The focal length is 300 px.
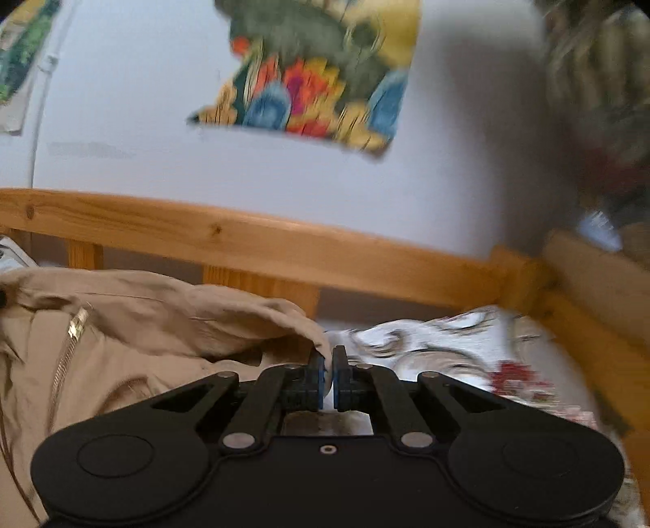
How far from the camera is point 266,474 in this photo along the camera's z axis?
0.046m

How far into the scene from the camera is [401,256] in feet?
0.942

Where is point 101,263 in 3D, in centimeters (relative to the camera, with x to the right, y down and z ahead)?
(-26.8, -1.9, 28.1)

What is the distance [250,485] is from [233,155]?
33.3 cm

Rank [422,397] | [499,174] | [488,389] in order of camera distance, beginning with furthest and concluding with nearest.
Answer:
[499,174]
[488,389]
[422,397]

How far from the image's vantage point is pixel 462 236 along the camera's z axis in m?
0.351

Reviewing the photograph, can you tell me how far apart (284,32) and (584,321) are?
18.15 inches

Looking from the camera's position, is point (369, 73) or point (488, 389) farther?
point (369, 73)

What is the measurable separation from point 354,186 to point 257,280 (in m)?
0.149

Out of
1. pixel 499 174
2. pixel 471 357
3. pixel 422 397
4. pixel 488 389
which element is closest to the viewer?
pixel 422 397

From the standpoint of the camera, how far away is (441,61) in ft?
0.916

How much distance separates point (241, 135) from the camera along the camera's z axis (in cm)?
30.3

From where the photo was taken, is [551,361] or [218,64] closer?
[551,361]

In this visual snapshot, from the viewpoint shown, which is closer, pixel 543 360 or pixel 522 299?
pixel 543 360

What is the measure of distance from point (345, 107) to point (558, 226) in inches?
13.47

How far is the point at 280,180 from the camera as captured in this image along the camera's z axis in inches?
12.65

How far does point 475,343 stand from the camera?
0.676ft

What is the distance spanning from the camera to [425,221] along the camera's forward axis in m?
0.344

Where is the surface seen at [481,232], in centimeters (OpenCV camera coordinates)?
(19.3, -6.0, 35.0)

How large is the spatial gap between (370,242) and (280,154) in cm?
14.3

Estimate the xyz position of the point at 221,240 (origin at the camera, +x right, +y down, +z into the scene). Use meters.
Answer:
(-0.103, -0.037, 0.271)

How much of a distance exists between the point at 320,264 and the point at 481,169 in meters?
0.235

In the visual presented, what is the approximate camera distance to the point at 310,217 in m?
0.334
